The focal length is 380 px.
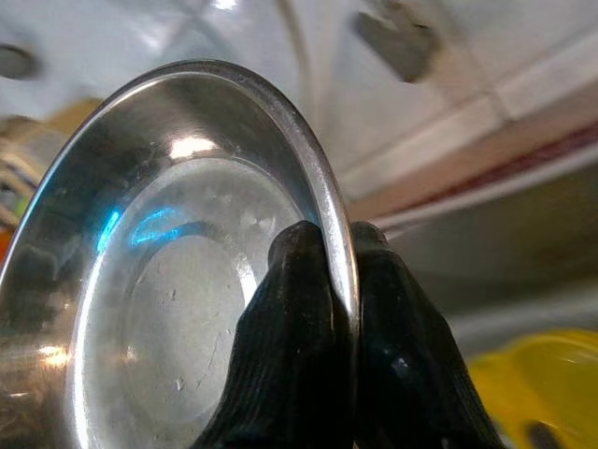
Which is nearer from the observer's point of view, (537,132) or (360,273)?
(360,273)

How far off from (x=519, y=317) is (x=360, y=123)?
236 mm

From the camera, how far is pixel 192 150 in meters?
0.158

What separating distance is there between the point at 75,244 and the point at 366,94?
28.5 cm

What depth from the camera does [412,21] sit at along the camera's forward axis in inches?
11.36

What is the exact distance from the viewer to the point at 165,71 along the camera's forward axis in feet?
0.428

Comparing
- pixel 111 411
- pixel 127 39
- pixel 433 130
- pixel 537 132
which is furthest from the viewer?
pixel 127 39

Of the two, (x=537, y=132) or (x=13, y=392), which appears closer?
(x=13, y=392)

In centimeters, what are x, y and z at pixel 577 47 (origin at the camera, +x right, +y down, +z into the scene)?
(21.0, -13.1, 28.0)

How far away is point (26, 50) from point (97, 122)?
482 millimetres

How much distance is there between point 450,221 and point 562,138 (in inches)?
3.82

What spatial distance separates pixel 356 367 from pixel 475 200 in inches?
10.41

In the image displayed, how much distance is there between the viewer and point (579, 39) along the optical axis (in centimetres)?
27.7

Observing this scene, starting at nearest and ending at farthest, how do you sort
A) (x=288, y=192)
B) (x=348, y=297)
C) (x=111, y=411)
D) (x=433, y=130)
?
(x=348, y=297) < (x=288, y=192) < (x=111, y=411) < (x=433, y=130)

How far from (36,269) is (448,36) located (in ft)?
1.079

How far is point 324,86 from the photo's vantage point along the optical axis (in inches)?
14.57

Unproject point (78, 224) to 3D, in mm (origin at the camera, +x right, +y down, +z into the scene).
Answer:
(-104, 1, 175)

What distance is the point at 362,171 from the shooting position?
0.414m

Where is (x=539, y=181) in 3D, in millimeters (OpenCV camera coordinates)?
(170, -27, 262)

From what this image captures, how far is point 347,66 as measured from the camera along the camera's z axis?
0.351 metres

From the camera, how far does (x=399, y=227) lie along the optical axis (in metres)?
0.340

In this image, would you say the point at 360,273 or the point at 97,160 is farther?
the point at 97,160

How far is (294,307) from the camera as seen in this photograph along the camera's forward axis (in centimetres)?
6.2
